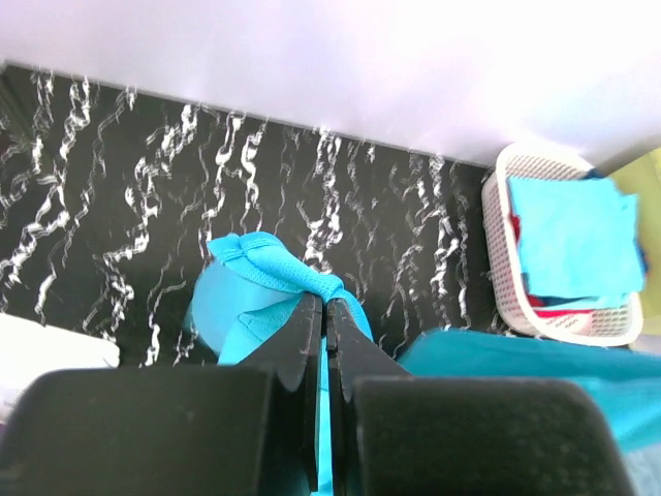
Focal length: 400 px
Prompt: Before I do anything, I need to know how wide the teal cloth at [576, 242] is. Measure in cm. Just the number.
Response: 19.5

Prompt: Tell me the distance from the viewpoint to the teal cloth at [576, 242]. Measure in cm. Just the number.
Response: 65.8

